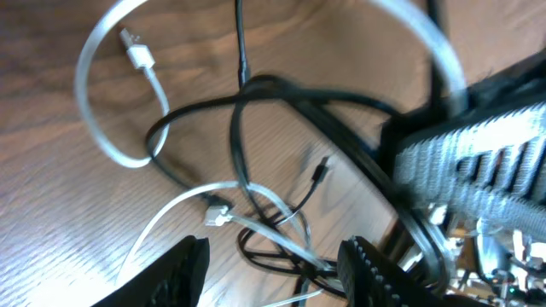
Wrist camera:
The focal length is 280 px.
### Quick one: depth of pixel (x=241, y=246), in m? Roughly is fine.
0.27 metres.

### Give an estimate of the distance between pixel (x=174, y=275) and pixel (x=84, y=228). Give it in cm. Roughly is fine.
14 centimetres.

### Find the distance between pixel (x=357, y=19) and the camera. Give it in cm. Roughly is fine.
42 centimetres.

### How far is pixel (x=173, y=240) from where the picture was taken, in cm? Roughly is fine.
22 centimetres.

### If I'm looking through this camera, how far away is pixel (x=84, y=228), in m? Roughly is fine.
0.18 metres.

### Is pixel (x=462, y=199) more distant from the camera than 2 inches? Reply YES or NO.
YES.

